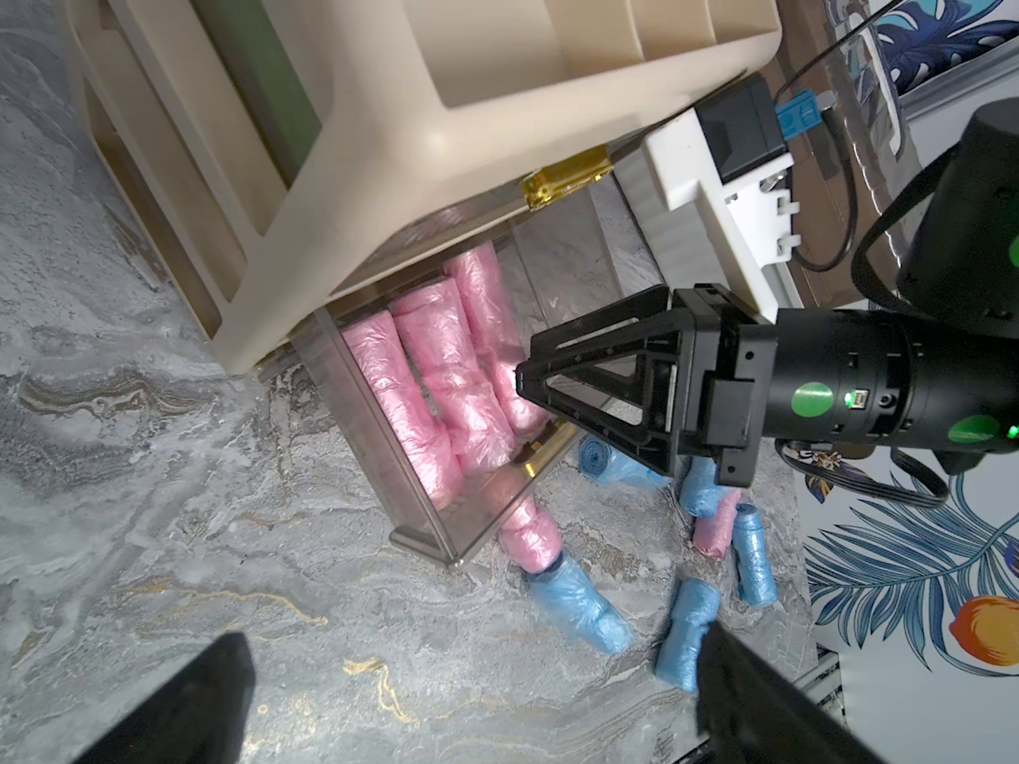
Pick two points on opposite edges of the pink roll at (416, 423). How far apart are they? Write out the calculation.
Actual size ≈ 10.6 cm
Endpoints: (364, 319), (454, 499)
Size in pixels = √((454 − 364)² + (499 − 319)²) = 201 px
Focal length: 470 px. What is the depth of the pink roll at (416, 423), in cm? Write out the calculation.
Distance = focal length × actual size / size in pixels = 470 × 10.6 / 201 = 24.8 cm
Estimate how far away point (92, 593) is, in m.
0.242
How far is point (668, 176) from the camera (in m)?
0.192
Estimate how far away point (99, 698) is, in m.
0.239
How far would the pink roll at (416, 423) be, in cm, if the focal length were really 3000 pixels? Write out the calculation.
Distance = focal length × actual size / size in pixels = 3000 × 10.6 / 201 = 158.2 cm
